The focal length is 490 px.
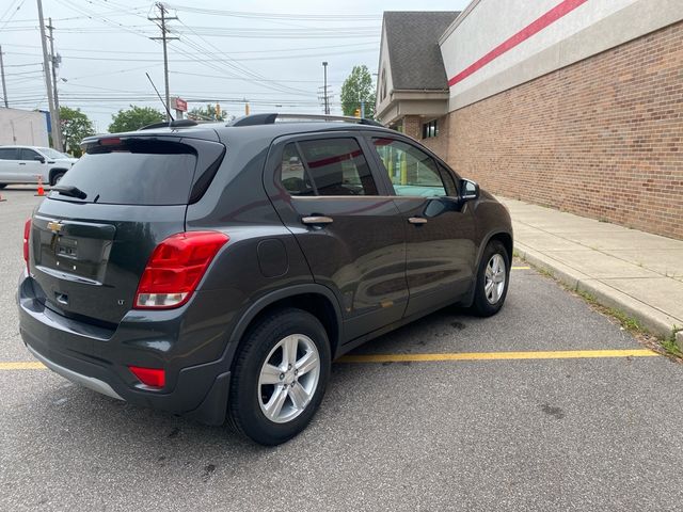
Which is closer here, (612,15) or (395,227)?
(395,227)

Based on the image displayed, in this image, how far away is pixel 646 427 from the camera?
2.91 metres

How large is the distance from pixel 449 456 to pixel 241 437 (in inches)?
44.6

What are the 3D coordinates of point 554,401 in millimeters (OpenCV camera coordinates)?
(1386, 948, 3223)

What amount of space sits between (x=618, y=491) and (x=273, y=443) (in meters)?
1.74

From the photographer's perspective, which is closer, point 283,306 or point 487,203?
point 283,306

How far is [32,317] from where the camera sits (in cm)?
282

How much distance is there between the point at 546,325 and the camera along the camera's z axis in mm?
4641

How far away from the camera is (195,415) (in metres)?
2.46

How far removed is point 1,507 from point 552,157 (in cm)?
1236

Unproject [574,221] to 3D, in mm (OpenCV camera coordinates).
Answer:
(4722, -702, 10023)

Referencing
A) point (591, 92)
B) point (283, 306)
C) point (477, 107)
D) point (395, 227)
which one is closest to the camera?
point (283, 306)

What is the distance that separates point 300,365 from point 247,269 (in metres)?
0.72

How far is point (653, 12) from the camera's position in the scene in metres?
8.10

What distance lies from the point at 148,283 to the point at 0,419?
64.2 inches

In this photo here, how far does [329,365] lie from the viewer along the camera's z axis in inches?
120

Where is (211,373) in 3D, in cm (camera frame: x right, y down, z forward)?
(-63, 57, 240)

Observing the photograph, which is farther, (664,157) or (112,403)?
(664,157)

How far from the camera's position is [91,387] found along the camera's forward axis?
2.56 m

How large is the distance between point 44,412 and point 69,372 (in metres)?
0.78

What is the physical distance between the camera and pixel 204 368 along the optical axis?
7.80ft

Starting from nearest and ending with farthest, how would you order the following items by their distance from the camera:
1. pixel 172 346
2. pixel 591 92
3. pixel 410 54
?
pixel 172 346 < pixel 591 92 < pixel 410 54

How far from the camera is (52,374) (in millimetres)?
3633
